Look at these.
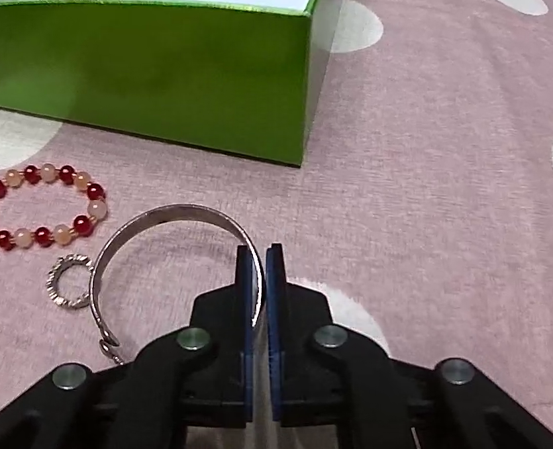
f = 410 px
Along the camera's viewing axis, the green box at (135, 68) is 141 mm out.
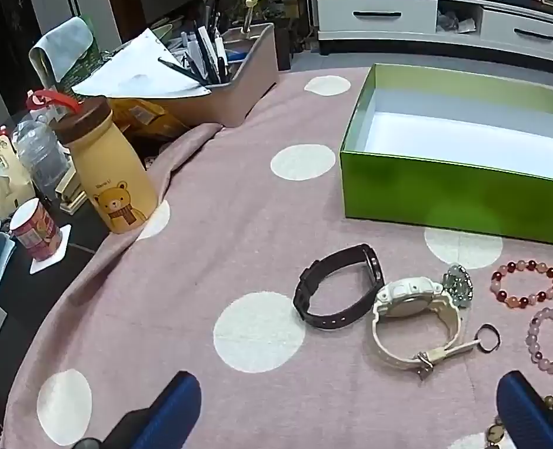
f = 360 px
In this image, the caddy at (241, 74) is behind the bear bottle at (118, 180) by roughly 123 mm.
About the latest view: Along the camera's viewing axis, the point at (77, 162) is 322 mm out.
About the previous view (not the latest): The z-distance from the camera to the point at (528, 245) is 153 mm.
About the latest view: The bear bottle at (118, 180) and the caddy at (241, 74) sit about 228 mm from each other.
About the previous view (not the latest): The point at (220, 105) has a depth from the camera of 150 mm.
